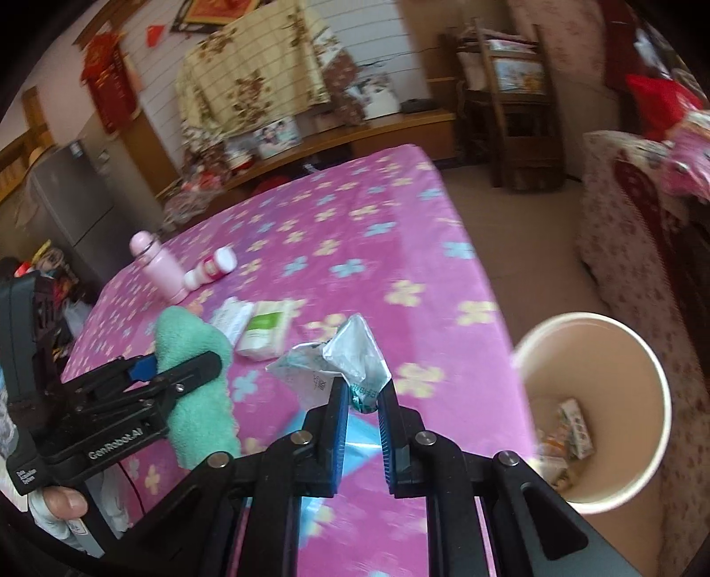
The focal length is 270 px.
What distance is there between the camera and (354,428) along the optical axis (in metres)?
0.209

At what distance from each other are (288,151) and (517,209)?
48.61 inches

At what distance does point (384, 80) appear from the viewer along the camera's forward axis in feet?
3.734

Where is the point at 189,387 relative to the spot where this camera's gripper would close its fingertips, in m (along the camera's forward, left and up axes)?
(0.001, 0.098, -0.006)

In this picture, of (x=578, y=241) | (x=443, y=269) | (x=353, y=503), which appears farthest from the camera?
(x=578, y=241)

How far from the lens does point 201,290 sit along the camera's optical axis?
468 millimetres

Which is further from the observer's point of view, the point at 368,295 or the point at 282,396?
the point at 368,295

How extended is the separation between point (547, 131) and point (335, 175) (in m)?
1.199

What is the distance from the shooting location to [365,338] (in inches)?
4.56

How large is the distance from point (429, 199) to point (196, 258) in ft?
1.838

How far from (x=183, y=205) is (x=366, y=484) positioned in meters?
1.735

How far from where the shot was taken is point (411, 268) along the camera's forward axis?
324 millimetres

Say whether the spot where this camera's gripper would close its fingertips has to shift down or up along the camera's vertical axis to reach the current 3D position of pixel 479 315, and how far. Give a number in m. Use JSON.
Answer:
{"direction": "up", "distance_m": 0.034}

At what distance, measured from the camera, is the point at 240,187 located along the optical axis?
1.348 m

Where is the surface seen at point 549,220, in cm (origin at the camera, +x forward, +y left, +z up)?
(92.7, -82.0, 40.0)

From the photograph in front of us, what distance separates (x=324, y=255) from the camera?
399 millimetres

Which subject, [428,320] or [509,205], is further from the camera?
[509,205]

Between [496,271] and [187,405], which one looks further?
[496,271]

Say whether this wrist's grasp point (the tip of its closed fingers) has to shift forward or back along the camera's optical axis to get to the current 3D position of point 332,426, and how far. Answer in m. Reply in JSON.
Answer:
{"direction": "back", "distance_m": 0.046}

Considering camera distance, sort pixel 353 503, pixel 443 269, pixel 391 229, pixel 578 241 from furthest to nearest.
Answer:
pixel 578 241
pixel 391 229
pixel 443 269
pixel 353 503

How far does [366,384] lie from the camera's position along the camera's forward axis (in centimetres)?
11.0

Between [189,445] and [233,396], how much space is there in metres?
0.165

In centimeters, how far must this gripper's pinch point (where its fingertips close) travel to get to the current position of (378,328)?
15.4

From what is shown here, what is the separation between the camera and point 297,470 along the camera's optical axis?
0.067 metres

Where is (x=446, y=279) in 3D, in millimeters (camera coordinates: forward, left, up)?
(297, -98, 38)

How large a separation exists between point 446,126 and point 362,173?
89.9 centimetres

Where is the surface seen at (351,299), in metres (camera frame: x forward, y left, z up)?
(0.320, 0.010, 0.016)
